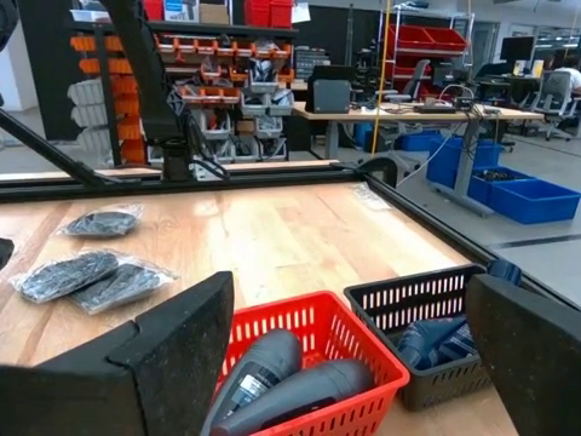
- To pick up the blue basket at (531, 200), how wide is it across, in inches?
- 24.9 in
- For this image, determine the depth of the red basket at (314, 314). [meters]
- 0.324 m
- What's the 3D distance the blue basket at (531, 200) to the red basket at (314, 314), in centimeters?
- 291.7 cm
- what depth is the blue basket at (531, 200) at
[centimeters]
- 276.4 cm
